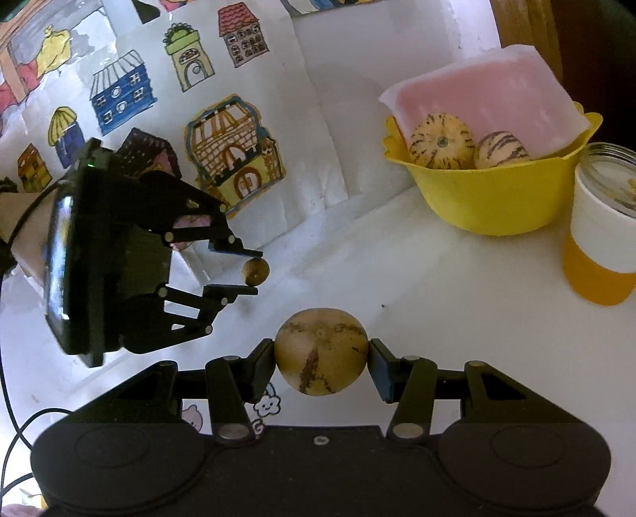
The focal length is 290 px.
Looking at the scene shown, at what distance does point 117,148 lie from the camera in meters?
0.191

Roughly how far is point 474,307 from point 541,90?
0.196 metres

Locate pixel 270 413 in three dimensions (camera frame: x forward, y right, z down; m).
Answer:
(0.209, -0.038, 0.107)

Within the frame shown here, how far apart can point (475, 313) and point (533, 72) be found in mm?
217

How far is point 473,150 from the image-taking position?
0.613 feet

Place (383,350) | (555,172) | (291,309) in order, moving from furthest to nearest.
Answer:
1. (291,309)
2. (555,172)
3. (383,350)

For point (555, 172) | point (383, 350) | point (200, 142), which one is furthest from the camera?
point (200, 142)

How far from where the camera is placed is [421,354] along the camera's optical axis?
0.662 ft

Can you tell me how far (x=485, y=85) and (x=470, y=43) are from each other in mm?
152

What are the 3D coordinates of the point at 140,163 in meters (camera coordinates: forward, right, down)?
(0.208, -0.154, -0.095)

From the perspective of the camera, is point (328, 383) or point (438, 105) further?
point (438, 105)

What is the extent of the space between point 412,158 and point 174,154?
19.9 centimetres

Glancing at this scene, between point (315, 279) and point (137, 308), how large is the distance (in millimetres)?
172

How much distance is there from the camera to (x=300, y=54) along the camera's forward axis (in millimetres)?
222

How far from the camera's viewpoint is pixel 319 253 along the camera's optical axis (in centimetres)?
32.2

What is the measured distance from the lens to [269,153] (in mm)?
261

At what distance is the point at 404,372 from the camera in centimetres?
9.5

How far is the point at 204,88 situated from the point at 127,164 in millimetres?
92

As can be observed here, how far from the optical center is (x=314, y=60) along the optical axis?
0.231 m

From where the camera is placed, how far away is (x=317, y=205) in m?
0.316

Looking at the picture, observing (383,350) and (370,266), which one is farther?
(370,266)

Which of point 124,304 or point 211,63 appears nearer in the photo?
point 124,304

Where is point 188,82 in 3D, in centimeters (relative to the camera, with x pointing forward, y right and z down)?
(19.5, -11.3, -16.2)
